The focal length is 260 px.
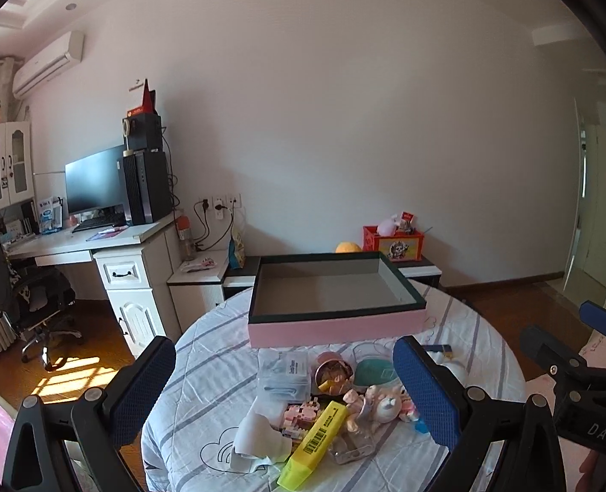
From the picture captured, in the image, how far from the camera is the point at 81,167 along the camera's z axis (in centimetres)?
115.0

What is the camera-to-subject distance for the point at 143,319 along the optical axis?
1.086 metres

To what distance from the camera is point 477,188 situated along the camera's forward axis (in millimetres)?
1574

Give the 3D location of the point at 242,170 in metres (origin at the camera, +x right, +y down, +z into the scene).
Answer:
(-0.337, -0.436, 1.432)

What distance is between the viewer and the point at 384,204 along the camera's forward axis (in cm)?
156.3

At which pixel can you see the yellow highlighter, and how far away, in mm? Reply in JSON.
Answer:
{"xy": [314, 444], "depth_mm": 191}

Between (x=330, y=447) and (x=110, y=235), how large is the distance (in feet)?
4.178

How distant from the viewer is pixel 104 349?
1.206 meters

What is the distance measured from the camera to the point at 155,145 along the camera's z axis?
1177mm

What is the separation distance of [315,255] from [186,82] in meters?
1.393

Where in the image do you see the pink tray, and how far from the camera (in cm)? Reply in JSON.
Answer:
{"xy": [335, 333], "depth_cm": 37.4}

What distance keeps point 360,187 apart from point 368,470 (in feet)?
4.860

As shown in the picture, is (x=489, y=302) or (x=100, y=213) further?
(x=489, y=302)

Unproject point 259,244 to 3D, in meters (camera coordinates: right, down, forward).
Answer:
(-0.259, -0.007, 1.573)

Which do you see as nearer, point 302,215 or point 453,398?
point 453,398

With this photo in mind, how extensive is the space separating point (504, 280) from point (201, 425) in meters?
2.520

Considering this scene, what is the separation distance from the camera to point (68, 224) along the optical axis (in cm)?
135.5

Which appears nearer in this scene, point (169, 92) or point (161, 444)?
point (161, 444)

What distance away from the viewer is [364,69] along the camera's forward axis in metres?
1.304
